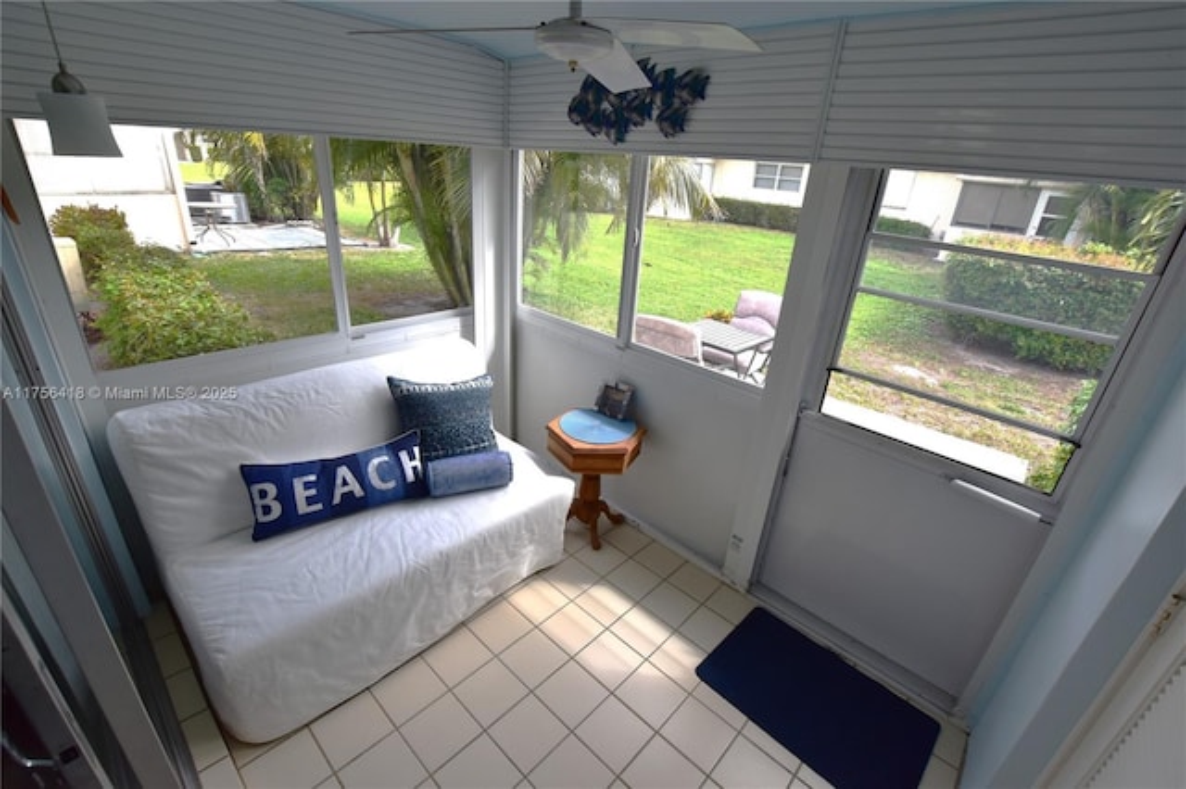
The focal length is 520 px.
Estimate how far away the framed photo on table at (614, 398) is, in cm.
275.0
